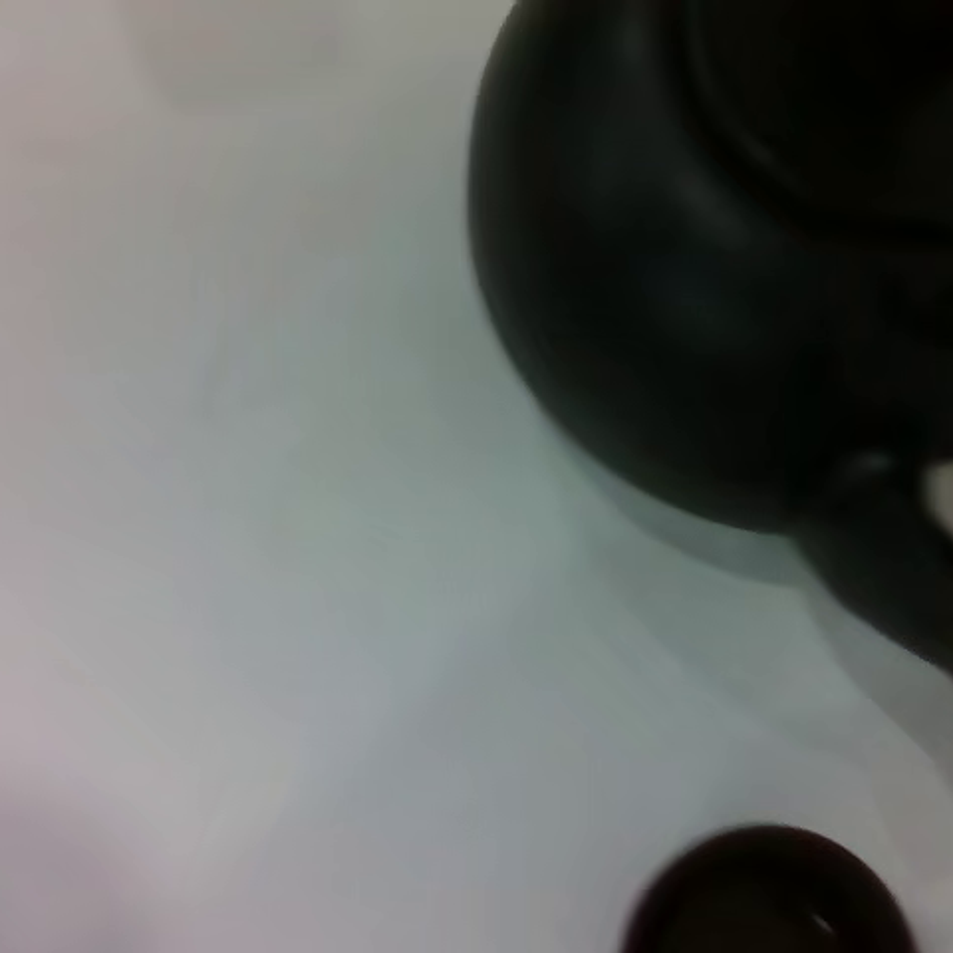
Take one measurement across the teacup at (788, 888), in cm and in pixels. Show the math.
Actual span ≈ 4.8 cm
Edges: (648, 888), (888, 888)
Span in pixels = 888 - 648 = 240 px
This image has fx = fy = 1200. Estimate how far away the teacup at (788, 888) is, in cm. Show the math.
Distance from the camera = focal length · actual span / span in pixels = 1200 · 4.8 / 240 = 24.0 cm
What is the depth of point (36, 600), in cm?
24.1
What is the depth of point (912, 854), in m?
0.244
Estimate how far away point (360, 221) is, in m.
0.277
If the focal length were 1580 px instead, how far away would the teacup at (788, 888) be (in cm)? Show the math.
Distance from the camera = focal length · actual span / span in pixels = 1580 · 4.8 / 240 = 31.6 cm
